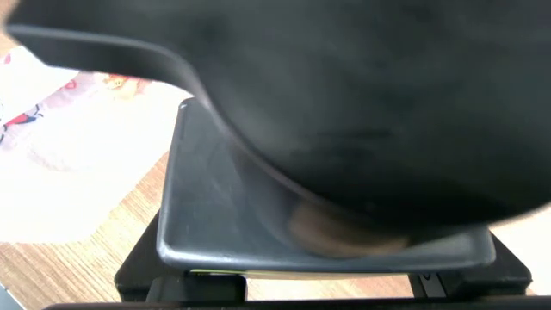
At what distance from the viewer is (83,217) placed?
1.185ft

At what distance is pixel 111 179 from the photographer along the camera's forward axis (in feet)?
1.259

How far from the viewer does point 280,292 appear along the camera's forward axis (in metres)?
0.385

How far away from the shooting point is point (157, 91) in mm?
458

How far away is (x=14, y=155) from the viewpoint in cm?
35.1

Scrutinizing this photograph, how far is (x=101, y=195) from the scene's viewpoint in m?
0.373

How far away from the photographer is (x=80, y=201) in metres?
0.358

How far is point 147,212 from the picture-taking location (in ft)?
1.283

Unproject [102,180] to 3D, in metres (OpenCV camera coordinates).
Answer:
(-0.230, 0.034, 0.378)

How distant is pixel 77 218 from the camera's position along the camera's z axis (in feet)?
1.177
